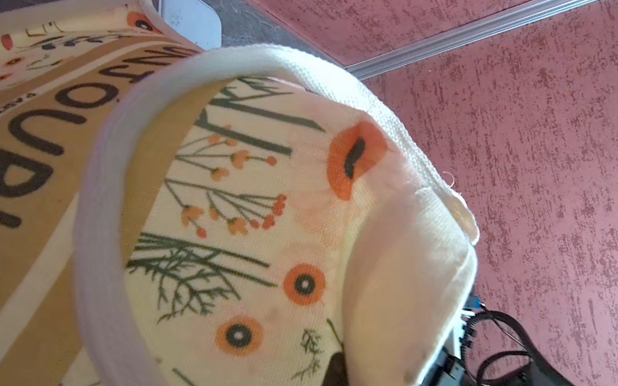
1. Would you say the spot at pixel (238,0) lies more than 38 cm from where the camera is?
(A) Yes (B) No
(A) Yes
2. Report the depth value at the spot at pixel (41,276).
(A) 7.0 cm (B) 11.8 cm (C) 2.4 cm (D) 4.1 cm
(B) 11.8 cm
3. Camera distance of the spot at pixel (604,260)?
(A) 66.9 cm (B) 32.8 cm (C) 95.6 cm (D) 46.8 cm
(A) 66.9 cm
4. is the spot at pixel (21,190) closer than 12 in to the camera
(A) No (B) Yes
(B) Yes
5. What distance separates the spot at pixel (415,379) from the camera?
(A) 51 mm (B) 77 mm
(B) 77 mm
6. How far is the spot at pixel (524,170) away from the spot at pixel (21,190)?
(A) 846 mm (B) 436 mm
(A) 846 mm
